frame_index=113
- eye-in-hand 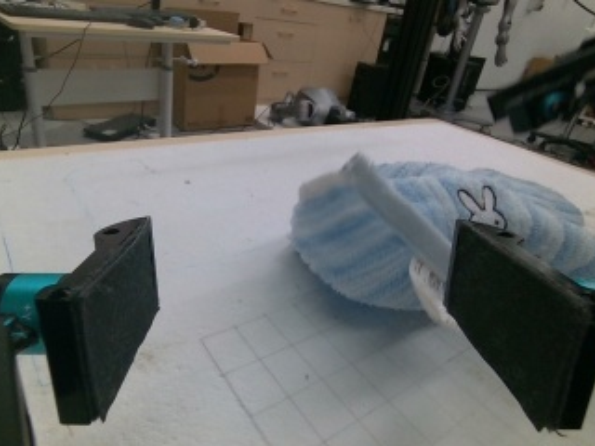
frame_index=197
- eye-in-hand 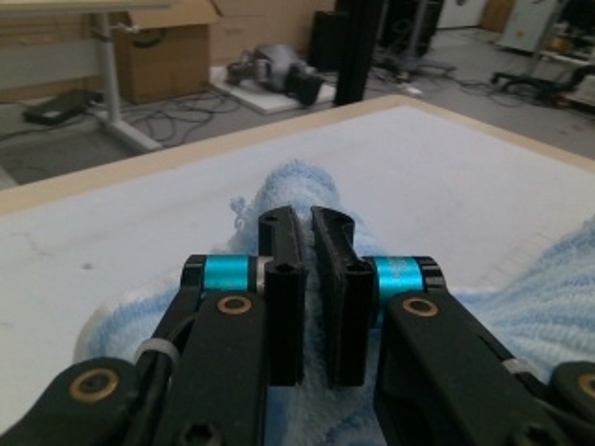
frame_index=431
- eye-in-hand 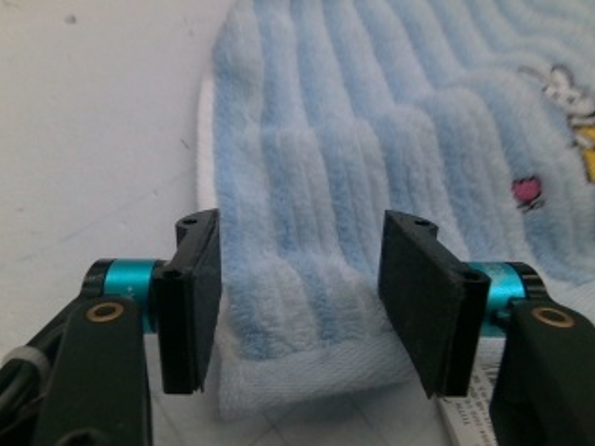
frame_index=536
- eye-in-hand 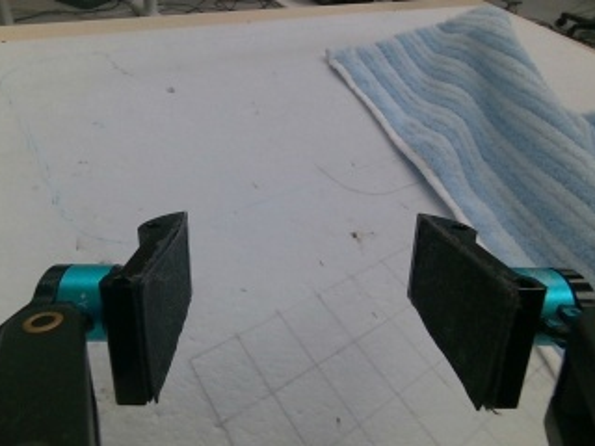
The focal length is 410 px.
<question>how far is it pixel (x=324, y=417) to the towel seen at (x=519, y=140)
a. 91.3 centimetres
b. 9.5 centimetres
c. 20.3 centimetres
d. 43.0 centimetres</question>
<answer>c</answer>
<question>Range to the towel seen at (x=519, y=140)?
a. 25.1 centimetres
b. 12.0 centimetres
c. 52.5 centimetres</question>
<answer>a</answer>
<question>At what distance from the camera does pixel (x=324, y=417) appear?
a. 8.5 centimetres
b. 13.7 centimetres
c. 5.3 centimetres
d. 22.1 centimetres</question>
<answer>b</answer>
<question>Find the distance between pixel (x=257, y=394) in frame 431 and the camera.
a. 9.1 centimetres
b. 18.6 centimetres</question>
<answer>a</answer>
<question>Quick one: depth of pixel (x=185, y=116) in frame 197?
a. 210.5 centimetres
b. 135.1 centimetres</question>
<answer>a</answer>
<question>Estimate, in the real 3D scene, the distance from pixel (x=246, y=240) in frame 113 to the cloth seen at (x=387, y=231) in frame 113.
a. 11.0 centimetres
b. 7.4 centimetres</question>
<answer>a</answer>
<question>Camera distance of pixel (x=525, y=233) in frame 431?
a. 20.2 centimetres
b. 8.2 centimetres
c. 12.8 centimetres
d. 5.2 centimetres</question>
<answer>c</answer>
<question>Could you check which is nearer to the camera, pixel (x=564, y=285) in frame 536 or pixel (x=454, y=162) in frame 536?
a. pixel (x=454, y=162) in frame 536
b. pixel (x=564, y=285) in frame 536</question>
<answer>b</answer>
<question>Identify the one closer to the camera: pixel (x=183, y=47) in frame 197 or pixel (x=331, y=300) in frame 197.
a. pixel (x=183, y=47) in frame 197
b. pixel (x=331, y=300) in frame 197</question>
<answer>b</answer>
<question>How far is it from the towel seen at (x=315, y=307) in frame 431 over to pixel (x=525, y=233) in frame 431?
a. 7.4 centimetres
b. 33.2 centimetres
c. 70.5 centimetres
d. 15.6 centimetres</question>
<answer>a</answer>
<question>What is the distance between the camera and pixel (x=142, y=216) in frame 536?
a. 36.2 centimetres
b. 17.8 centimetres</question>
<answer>b</answer>
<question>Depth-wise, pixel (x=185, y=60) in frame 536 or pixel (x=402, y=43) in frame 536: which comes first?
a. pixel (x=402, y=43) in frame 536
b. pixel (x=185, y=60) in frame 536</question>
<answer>b</answer>
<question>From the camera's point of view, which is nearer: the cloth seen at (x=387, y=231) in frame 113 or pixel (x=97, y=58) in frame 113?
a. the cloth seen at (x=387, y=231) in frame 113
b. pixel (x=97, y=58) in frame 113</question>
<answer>a</answer>
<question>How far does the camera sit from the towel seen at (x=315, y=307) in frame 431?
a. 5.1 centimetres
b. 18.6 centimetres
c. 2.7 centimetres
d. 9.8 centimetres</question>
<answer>d</answer>
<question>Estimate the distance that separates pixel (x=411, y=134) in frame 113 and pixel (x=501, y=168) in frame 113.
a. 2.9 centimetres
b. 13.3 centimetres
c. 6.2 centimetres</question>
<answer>b</answer>
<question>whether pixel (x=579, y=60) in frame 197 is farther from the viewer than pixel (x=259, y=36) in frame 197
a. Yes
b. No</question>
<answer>a</answer>
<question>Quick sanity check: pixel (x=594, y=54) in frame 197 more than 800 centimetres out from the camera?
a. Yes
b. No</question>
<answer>b</answer>
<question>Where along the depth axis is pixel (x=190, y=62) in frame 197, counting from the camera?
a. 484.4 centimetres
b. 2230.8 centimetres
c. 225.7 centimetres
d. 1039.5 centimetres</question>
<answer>c</answer>
